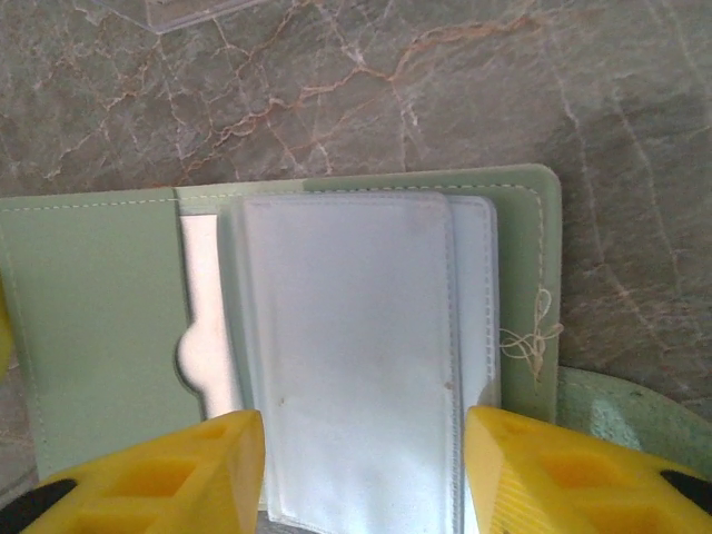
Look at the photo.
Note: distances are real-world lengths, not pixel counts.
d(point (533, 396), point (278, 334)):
6.5 centimeters
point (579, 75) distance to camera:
7.9 centimeters
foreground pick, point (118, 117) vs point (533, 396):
Point (533, 396)
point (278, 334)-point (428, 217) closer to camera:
Point (428, 217)
